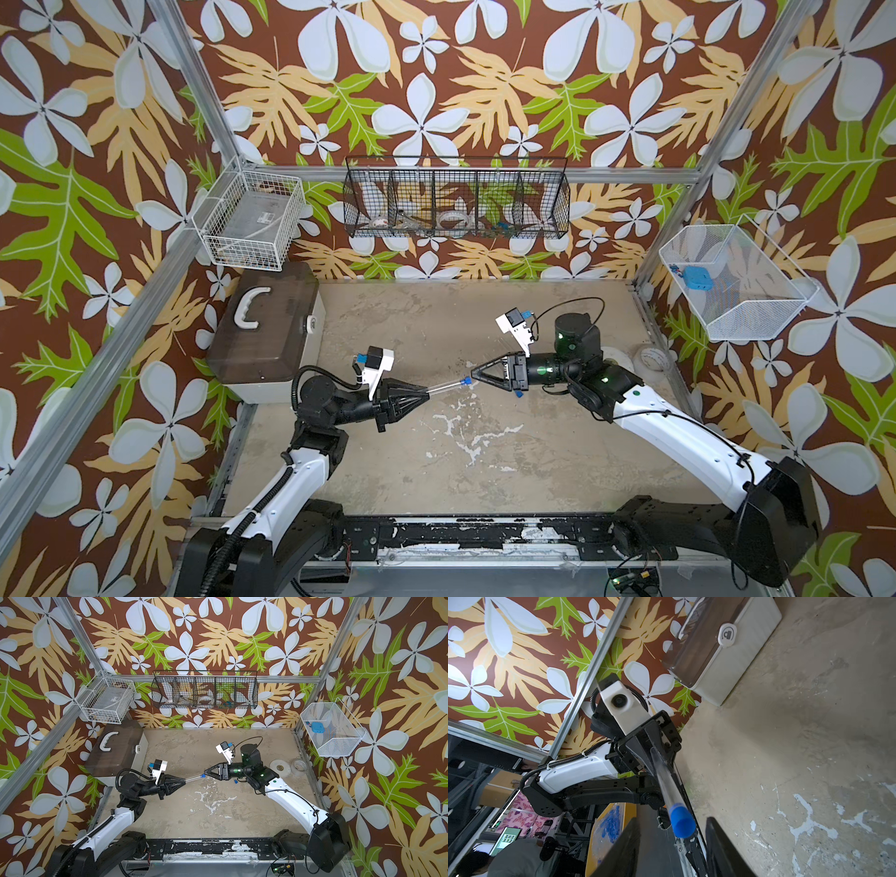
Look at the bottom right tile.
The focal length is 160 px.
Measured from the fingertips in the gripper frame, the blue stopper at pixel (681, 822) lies 0 cm right, 1 cm up and 0 cm back.
